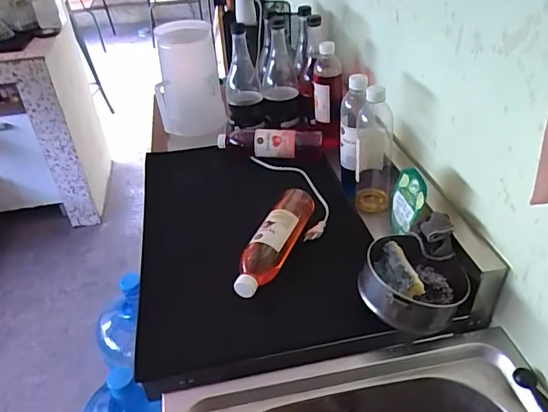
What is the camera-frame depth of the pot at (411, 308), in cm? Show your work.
Edges: (367, 250), (464, 302)
Actual span parallel to the image plane ≈ 15.7 cm
Span in pixels = √((464 − 367)² + (302 − 250)²) = 110 px
Focal length ≈ 460 px
Distance = focal length × actual span ÷ span in pixels = 460 × 15.7 ÷ 110 = 65.7 cm
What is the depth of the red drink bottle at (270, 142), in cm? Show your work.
Edges: (217, 141), (322, 145)
Actual span parallel to the image plane ≈ 23.7 cm
Span in pixels = √((322 − 217)² + (145 − 141)²) = 105 px
Distance = focal length × actual span ÷ span in pixels = 460 × 23.7 ÷ 105 = 103.8 cm
